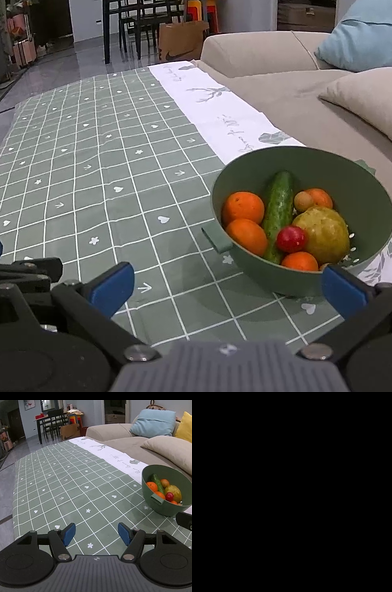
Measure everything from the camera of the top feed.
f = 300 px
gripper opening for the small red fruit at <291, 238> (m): 0.030
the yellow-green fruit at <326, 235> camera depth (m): 0.292
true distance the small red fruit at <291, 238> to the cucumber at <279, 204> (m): 0.055
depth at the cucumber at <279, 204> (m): 0.334
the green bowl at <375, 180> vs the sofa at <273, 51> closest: green bowl
